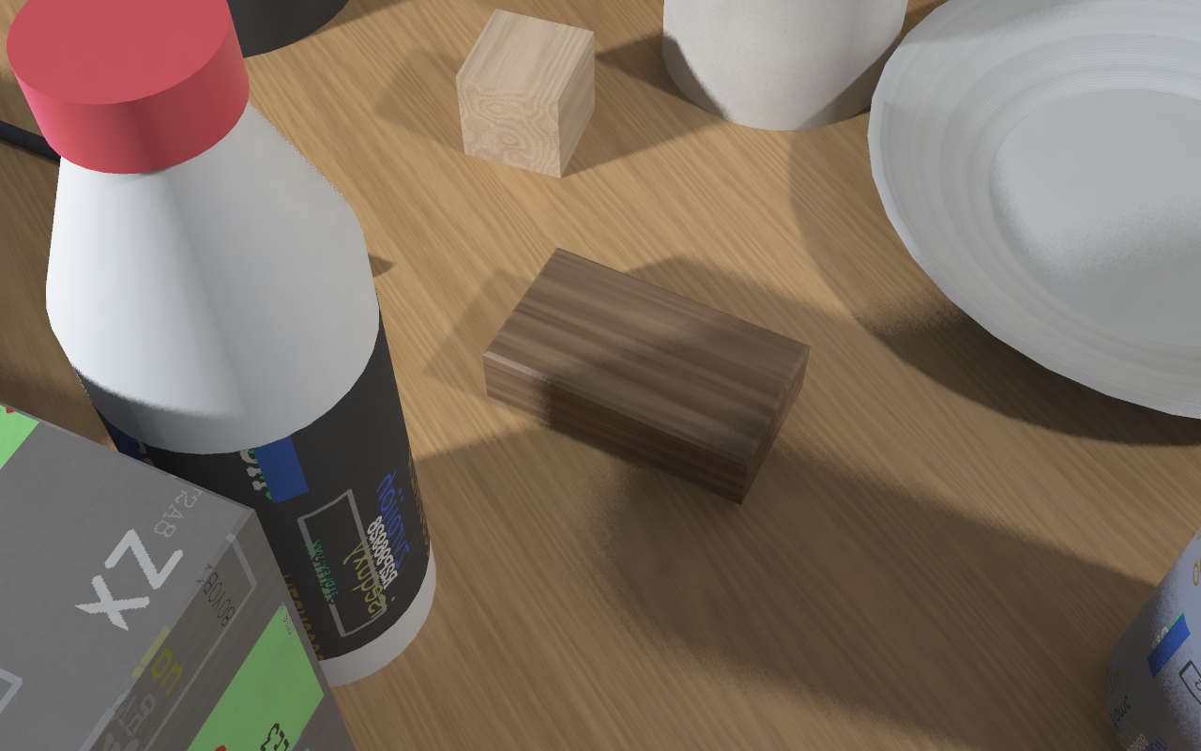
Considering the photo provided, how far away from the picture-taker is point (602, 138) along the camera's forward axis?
1.342 ft

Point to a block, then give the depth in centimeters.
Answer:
(526, 92), 37.7 centimeters

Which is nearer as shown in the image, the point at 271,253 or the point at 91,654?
the point at 91,654

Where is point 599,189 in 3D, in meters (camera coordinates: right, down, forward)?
(0.000, -0.054, 0.397)

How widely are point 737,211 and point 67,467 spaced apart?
235 mm

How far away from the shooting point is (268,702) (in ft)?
0.732

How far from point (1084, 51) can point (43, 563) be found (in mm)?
344

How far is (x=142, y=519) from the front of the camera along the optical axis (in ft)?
0.631

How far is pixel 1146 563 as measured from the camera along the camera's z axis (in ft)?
1.071

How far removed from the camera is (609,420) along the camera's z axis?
33.4cm

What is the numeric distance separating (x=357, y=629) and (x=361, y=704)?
0.082 ft

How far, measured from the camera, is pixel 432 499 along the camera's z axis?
33.7 centimetres

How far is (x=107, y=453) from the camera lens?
0.652 feet

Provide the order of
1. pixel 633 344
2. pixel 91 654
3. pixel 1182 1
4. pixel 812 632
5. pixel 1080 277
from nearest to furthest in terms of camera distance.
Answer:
1. pixel 91 654
2. pixel 812 632
3. pixel 633 344
4. pixel 1080 277
5. pixel 1182 1

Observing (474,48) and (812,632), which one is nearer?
(812,632)

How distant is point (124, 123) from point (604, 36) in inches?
10.73

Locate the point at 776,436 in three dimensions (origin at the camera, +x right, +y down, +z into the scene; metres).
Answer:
(0.045, 0.016, 0.346)

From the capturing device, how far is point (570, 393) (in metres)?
0.333
